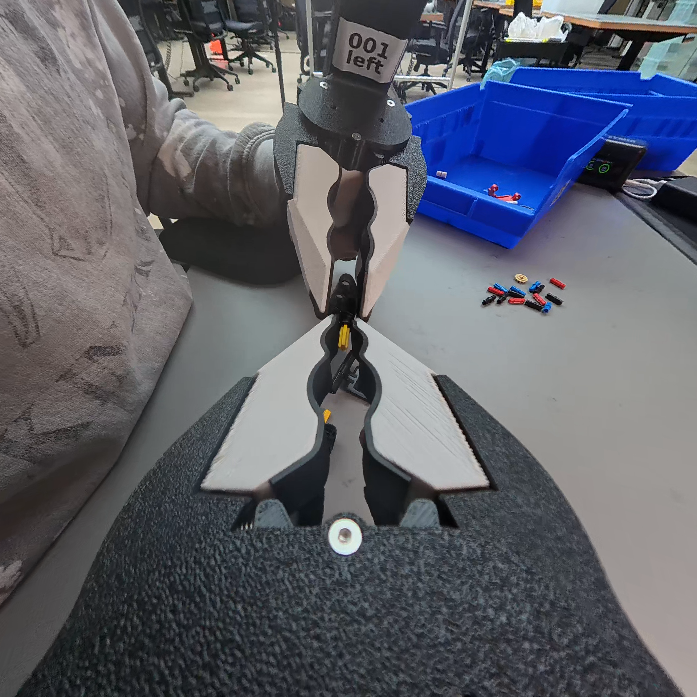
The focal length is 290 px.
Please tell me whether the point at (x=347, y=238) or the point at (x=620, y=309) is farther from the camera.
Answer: point at (x=620, y=309)
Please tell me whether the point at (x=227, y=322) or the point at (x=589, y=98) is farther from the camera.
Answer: point at (x=589, y=98)
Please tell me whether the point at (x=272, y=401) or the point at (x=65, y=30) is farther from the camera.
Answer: point at (x=65, y=30)
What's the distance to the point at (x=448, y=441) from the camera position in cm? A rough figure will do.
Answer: 7
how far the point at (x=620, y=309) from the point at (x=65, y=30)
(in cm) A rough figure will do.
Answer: 49
